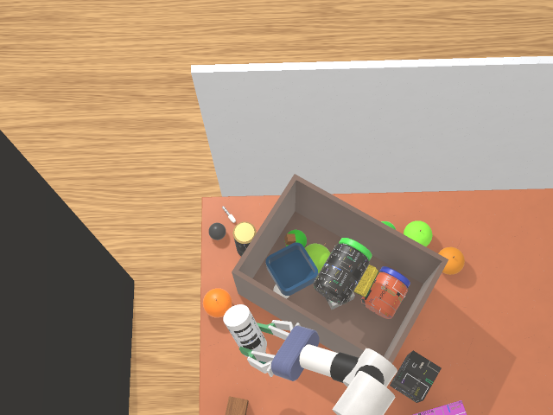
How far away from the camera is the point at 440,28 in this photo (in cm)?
302.5

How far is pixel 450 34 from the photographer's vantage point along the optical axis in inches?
118.71

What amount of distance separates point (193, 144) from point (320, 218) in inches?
49.83

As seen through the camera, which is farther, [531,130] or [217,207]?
[531,130]

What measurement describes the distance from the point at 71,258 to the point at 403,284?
2.861 ft

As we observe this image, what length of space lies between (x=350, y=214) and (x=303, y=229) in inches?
8.43

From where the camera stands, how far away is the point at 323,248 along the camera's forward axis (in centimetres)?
167.5

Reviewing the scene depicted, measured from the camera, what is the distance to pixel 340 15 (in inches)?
120.16

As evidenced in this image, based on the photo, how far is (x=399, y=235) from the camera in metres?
1.524

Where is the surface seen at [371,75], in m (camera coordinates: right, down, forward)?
(0.232, -0.323, 1.746)

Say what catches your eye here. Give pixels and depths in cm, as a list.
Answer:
- jar [342,271]: 149.5 cm

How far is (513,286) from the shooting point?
5.603 feet

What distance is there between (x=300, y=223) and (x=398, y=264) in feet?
0.859

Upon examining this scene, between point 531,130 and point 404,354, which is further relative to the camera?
point 531,130

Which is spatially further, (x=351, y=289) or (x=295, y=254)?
(x=295, y=254)

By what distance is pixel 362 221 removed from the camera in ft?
5.136

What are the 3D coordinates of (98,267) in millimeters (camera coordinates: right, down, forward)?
(-541, 182, 2156)

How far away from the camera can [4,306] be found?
1.423 meters
